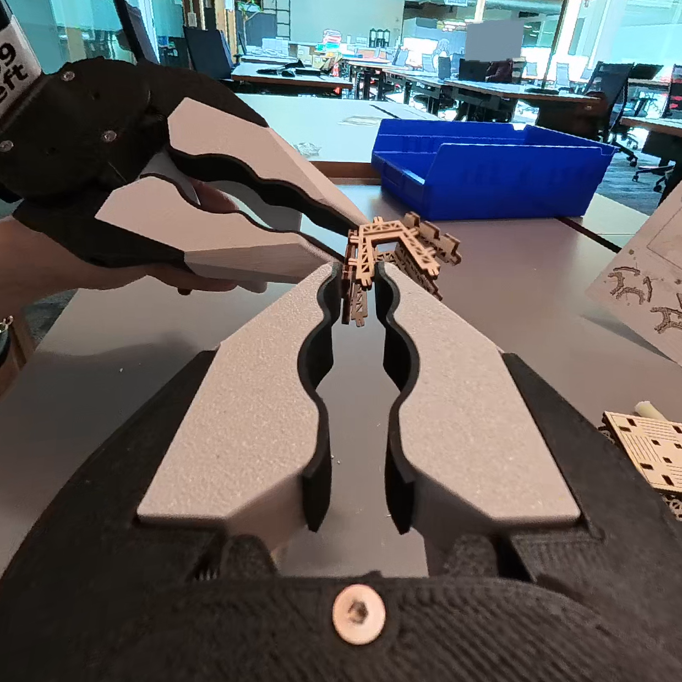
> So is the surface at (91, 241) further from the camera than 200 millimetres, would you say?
no
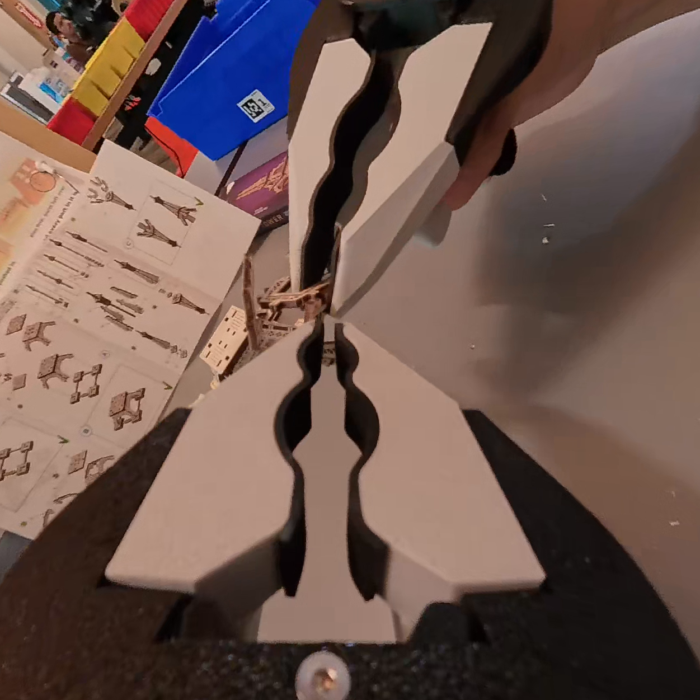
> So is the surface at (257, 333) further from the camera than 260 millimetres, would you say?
no
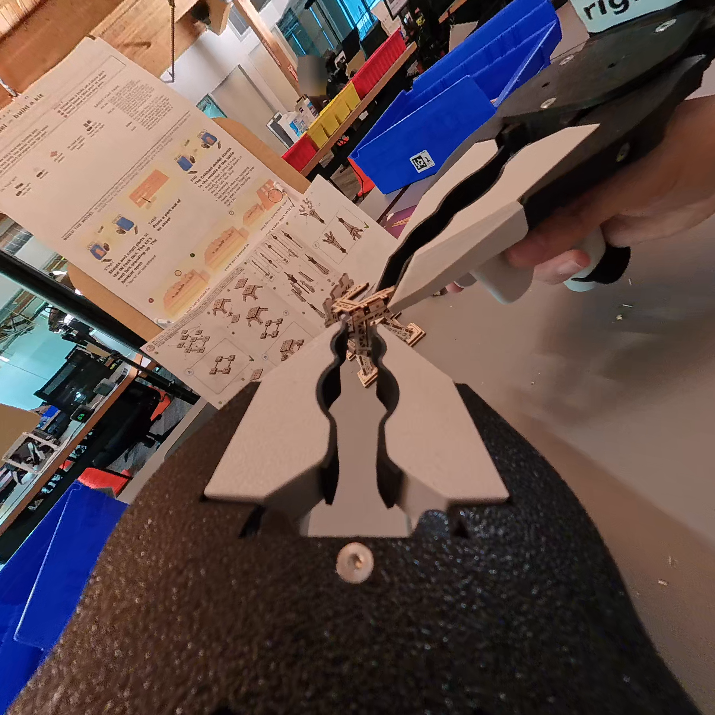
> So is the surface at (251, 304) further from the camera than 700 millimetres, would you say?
no
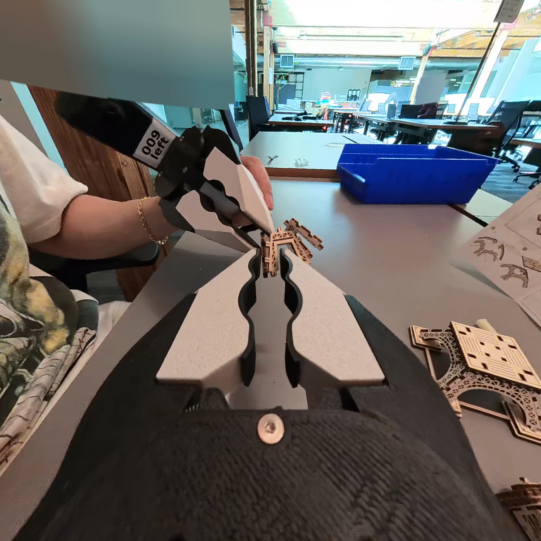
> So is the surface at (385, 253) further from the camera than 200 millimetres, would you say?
yes
